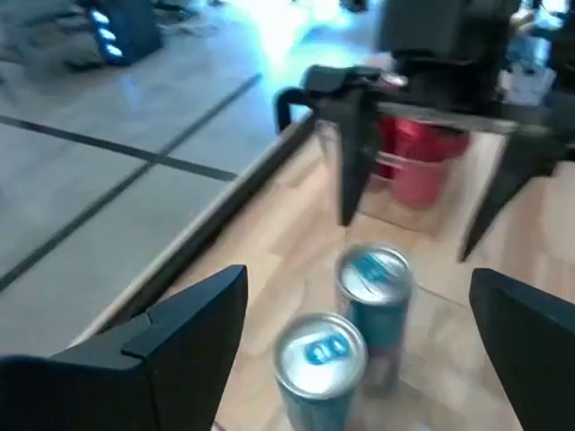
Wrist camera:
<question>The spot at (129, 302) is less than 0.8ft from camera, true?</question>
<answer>No.</answer>
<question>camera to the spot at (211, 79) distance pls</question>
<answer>9.7ft.</answer>
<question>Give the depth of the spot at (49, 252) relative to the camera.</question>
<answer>5.9ft.</answer>
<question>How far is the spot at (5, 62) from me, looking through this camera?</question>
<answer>11.5ft.</answer>
